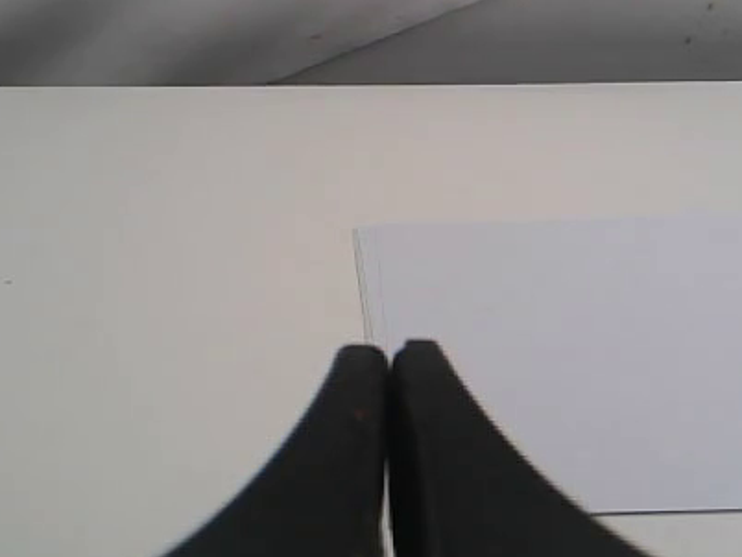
Query: Along the gripper's forward direction, how far do the fingertips have left to the paper seen at <661, 356>?
1) 15.3cm
2) 30.3cm
3) 59.9cm
Result: 2
Query: How far should the hand move laterally to line up with the paper seen at <661, 356>?
1) 14.0cm left
2) 14.0cm right
Result: 2
